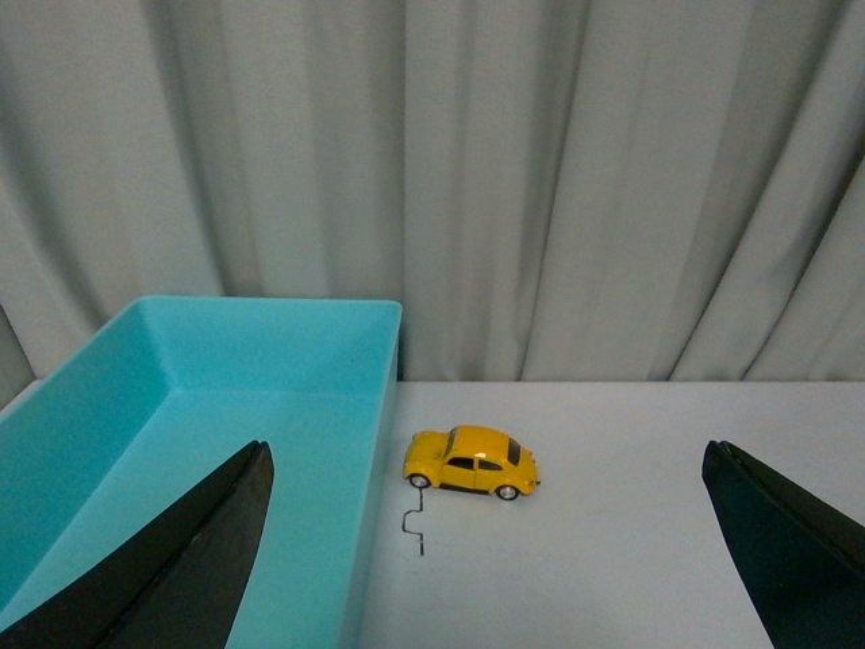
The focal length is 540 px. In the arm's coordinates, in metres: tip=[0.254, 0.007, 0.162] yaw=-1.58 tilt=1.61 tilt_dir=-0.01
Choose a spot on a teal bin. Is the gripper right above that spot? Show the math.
Teal bin: pixel (204, 446)
Going straight down, the gripper lands: below the image
Offset right in the image: about -0.201 m
Offset up in the image: about 0.285 m
Image right, in the arm's axes = (cos(yaw), sin(yaw)) = (cos(-1.58), sin(-1.58)) = (-0.009, -1.000)
Image up, in the arm's axes = (-sin(yaw), cos(yaw)) = (1.000, -0.009)
Move = offset right * image right + offset up * image up = -0.201 * (-0.009, -1.000) + 0.285 * (1.000, -0.009) = (0.287, 0.198) m
Target = tip + move = (0.254, 0.007) + (0.287, 0.198) = (0.541, 0.205) m
Distance to move = sqrt(0.287^2 + 0.198^2) = 0.349 m
Lined up (within 0.02 m)? 0.349 >= 0.02, so no
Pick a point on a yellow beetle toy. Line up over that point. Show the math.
Yellow beetle toy: pixel (472, 461)
Going straight down, the gripper lands: below the image
Offset right in the image: about 0.027 m
Offset up in the image: about 0.241 m
Image right, in the arm's axes = (cos(yaw), sin(yaw)) = (cos(-1.58), sin(-1.58)) = (-0.009, -1.000)
Image up, in the arm's axes = (-sin(yaw), cos(yaw)) = (1.000, -0.009)
Move = offset right * image right + offset up * image up = 0.027 * (-0.009, -1.000) + 0.241 * (1.000, -0.009) = (0.241, -0.029) m
Target = tip + move = (0.254, 0.007) + (0.241, -0.029) = (0.495, -0.022) m
Distance to move = sqrt(0.241^2 + (-0.029)^2) = 0.243 m
Already lined up (within 0.02 m)? 0.243 >= 0.02, so no
